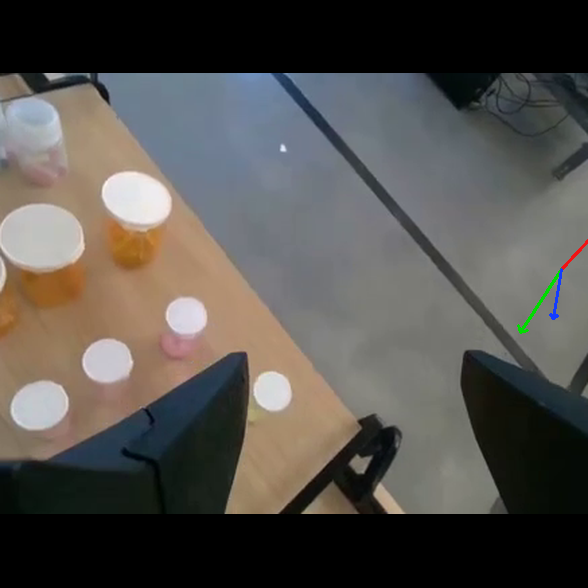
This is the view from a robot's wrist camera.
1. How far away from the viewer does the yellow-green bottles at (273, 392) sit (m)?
roughly 0.288 meters
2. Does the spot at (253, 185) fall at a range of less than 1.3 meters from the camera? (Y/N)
N
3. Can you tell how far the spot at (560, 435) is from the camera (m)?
roughly 0.067 meters
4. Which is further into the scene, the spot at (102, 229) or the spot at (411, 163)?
the spot at (411, 163)
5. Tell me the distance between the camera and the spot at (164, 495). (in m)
roughly 0.063 meters
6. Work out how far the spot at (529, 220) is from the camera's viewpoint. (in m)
roughly 2.250 meters
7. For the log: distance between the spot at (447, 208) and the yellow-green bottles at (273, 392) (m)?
roughly 1.974 meters
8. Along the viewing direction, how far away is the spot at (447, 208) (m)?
roughly 2.050 meters
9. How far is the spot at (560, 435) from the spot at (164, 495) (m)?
roughly 0.061 meters
